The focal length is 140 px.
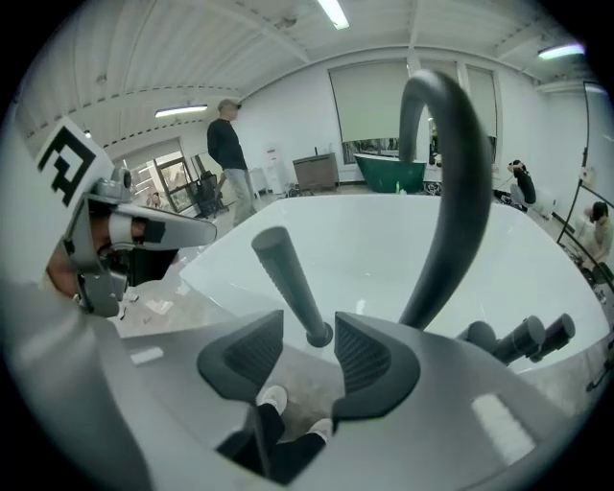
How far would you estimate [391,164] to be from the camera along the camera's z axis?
1861 mm

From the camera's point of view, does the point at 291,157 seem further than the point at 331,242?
Yes

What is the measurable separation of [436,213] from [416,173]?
1.897 m

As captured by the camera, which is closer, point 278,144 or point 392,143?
point 392,143

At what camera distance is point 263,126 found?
114.77 inches

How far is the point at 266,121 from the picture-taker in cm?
281.8

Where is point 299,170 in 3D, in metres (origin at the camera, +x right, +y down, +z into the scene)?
(-0.194, -1.440, 2.692)

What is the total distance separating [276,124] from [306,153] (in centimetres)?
104.2

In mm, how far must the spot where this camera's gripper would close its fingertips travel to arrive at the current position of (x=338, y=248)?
763

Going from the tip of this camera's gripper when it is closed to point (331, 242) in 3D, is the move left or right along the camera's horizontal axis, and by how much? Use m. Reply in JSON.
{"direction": "right", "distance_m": 0.137}

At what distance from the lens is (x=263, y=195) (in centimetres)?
384.9

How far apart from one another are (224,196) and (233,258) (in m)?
4.274

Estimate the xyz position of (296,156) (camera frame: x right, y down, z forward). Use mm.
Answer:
(-299, -2035, 3127)

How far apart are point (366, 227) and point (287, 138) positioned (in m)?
3.324

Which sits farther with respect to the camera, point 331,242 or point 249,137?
point 249,137

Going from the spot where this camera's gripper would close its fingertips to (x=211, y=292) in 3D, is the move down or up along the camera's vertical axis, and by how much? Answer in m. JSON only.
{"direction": "down", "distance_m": 0.087}

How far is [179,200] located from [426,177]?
6297 millimetres

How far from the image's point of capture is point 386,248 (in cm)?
71.7

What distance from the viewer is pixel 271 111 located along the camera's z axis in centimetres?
263.5

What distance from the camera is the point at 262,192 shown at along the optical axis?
3960mm

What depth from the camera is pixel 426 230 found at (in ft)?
1.937

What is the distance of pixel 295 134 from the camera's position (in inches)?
110.58

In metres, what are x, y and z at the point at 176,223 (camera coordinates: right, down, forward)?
(-0.136, -0.019, 0.116)

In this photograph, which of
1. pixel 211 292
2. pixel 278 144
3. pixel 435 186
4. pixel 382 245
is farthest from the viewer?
pixel 278 144

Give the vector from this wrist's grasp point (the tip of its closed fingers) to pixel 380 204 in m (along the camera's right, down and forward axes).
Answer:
(0.356, -0.241, 0.556)

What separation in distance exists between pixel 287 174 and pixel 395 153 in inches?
99.27

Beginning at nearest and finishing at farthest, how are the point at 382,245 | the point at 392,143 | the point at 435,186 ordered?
the point at 382,245
the point at 435,186
the point at 392,143
